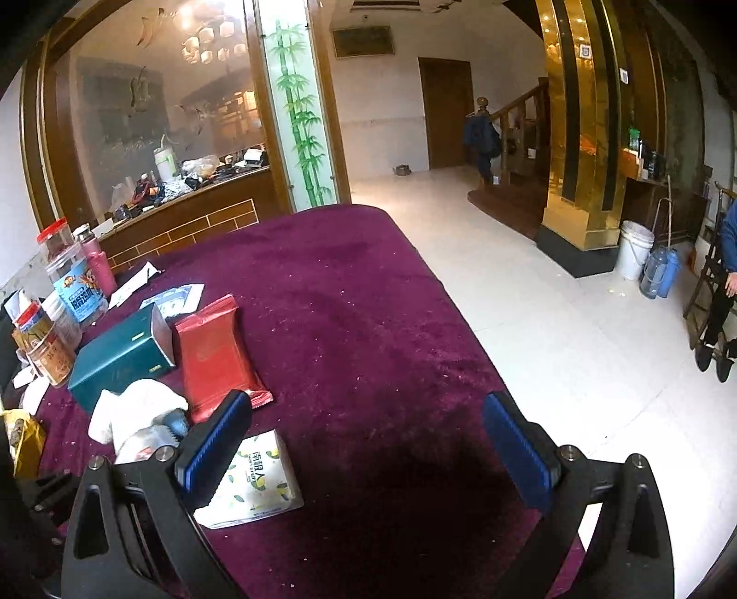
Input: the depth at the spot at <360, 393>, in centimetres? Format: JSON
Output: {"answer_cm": 21.4}
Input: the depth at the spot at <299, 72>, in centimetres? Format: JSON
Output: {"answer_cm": 85.5}
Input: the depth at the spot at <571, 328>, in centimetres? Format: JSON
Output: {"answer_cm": 118.6}
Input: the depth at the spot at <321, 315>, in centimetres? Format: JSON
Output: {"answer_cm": 29.9}
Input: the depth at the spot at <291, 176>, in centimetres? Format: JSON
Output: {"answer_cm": 113.4}
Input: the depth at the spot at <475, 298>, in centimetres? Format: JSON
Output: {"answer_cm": 149.1}
